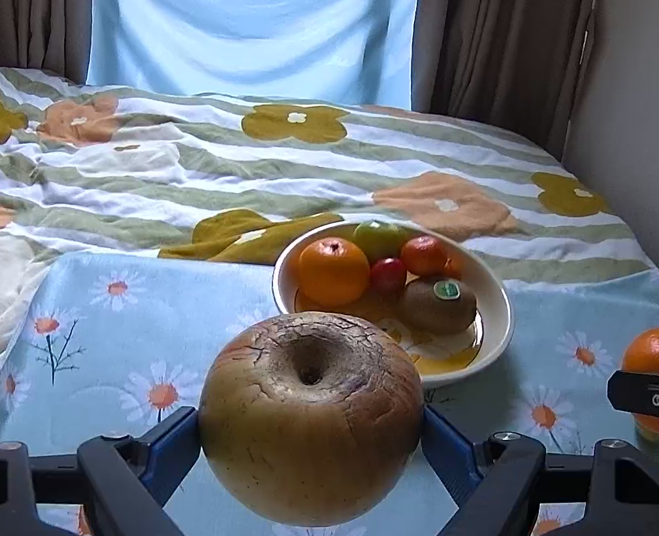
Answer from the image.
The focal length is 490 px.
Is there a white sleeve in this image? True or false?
False
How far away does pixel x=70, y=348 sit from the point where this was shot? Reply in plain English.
Depth: 0.34 metres.
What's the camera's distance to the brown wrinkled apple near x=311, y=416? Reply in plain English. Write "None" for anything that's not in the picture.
That's 0.12 metres.
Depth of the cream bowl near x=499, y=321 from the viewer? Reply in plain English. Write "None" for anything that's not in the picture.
Estimated at 0.39 metres.
